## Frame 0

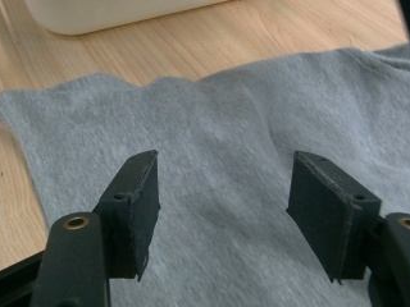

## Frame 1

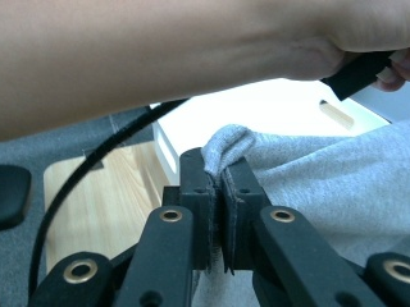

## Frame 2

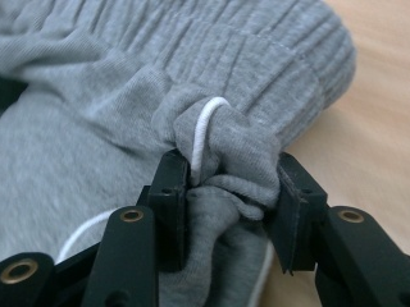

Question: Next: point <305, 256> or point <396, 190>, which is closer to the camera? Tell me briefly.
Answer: Comparing how far point <305, 256> and point <396, 190> are from the camera, the nearer is point <305, 256>.

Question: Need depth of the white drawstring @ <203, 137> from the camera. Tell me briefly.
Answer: In this image, the depth of the white drawstring @ <203, 137> is roughly 8.3 centimeters.

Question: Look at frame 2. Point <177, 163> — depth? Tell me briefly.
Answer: The distance from the camera to point <177, 163> is 8.4 centimeters.

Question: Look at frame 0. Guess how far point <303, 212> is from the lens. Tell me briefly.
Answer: Relative to the camera, point <303, 212> sits at a depth of 9.5 centimeters.

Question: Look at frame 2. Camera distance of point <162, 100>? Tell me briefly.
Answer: From where the picture was taken, point <162, 100> is about 9.5 centimeters away.

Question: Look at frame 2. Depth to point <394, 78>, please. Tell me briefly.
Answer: Point <394, 78> is at a depth of 12.5 centimeters.

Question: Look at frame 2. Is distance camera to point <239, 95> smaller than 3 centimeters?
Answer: nope

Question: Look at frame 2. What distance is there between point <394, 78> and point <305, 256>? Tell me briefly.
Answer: From point <394, 78> to point <305, 256> it is 9.9 centimeters.

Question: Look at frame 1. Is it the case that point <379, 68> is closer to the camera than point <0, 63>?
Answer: nope

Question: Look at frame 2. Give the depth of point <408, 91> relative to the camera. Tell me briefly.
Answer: The camera is separated from point <408, 91> by 12.2 centimeters.

